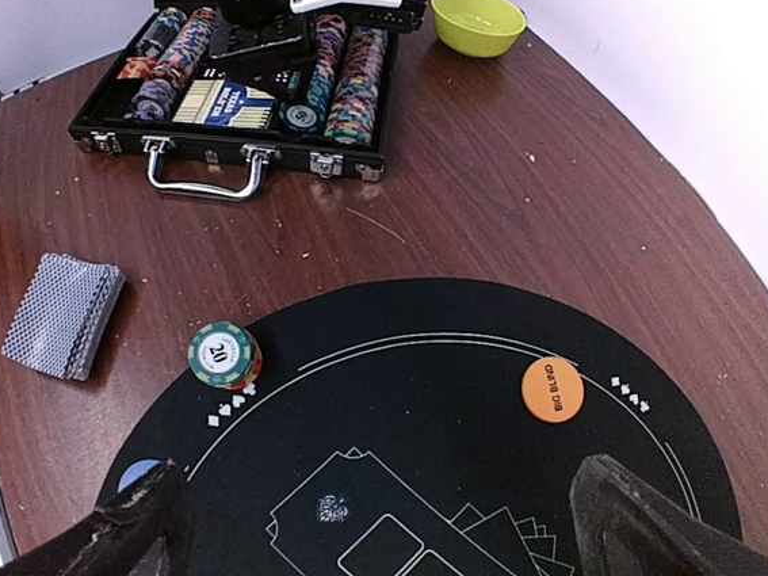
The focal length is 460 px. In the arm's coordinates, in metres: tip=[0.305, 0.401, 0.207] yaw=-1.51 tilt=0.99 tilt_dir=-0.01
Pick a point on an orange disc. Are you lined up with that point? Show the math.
Orange disc: pixel (553, 391)
Going straight down, the gripper lands at: (353, 506)
Error right in the picture ≈ 0.140 m
Error up in the picture ≈ 0.071 m
Picture right, in the arm's axes = (cos(yaw), sin(yaw)) = (cos(-1.51), sin(-1.51)) = (0.061, -0.998)
Picture up, in the arm's axes = (-sin(yaw), cos(yaw)) = (0.998, 0.061)
Move = error right × picture right + error up × picture up = 0.140 × (0.061, -0.998) + 0.071 × (0.998, 0.061) = (0.079, -0.135) m
Goal = tip + move = (0.305, 0.401) + (0.079, -0.135) = (0.384, 0.266) m
Distance to move = √(0.079² + (-0.135)²) = 0.156 m
Lined up (within 0.02 m)? 0.156 ≥ 0.02, so no
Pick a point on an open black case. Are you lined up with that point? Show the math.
Open black case: pixel (228, 160)
Going straight down, the gripper lands at: (353, 506)
Error right in the picture ≈ -0.110 m
Error up in the picture ≈ 0.265 m
Picture right, in the arm's axes = (cos(yaw), sin(yaw)) = (cos(-1.51), sin(-1.51)) = (0.061, -0.998)
Picture up, in the arm's axes = (-sin(yaw), cos(yaw)) = (0.998, 0.061)
Move = error right × picture right + error up × picture up = -0.110 × (0.061, -0.998) + 0.265 × (0.998, 0.061) = (0.258, 0.126) m
Goal = tip + move = (0.305, 0.401) + (0.258, 0.126) = (0.563, 0.527) m
Distance to move = √(0.258² + 0.126²) = 0.287 m
Lined up (within 0.02 m)? 0.287 ≥ 0.02, so no
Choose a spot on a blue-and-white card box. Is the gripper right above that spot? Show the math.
Blue-and-white card box: pixel (228, 103)
Going straight down, the gripper lands at: (353, 506)
Error right in the picture ≈ -0.118 m
Error up in the picture ≈ 0.316 m
Picture right, in the arm's axes = (cos(yaw), sin(yaw)) = (cos(-1.51), sin(-1.51)) = (0.061, -0.998)
Picture up, in the arm's axes = (-sin(yaw), cos(yaw)) = (0.998, 0.061)
Move = error right × picture right + error up × picture up = -0.118 × (0.061, -0.998) + 0.316 × (0.998, 0.061) = (0.308, 0.137) m
Goal = tip + move = (0.305, 0.401) + (0.308, 0.137) = (0.613, 0.538) m
Distance to move = √(0.308² + 0.137²) = 0.337 m
Lined up (within 0.02 m)? 0.337 ≥ 0.02, so no
